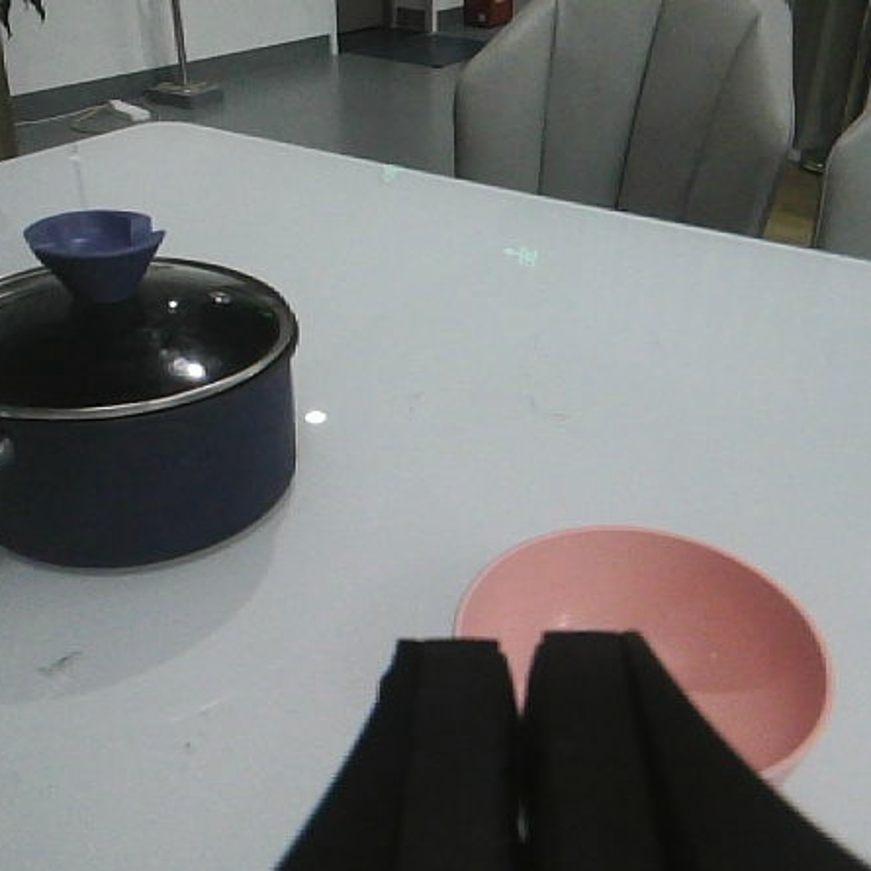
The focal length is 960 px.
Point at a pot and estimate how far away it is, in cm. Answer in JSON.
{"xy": [118, 431], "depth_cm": 40.9}
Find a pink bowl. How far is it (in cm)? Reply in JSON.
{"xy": [723, 627], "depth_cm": 39.6}
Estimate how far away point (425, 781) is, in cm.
8.3
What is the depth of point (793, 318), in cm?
74.6
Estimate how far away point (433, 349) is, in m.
0.669
